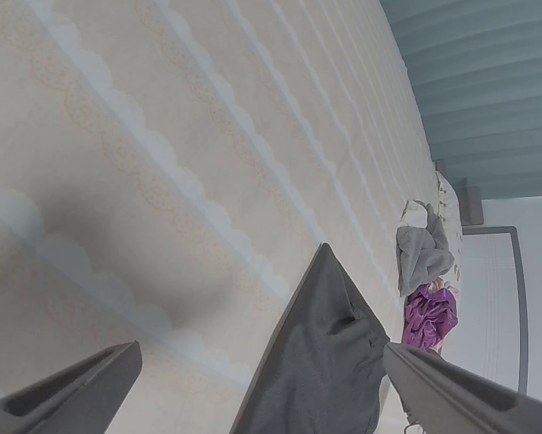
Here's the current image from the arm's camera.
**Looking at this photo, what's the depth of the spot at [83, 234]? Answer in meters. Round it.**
Depth: 0.11 m.

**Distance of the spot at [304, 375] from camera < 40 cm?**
Yes.

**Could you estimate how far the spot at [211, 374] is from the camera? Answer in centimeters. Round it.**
16 cm.

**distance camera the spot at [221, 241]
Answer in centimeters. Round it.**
I'd estimate 18 cm.

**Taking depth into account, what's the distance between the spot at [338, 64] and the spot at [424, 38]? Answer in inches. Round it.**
48 in or so.

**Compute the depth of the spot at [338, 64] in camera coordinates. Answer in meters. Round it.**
Approximately 0.37 m.

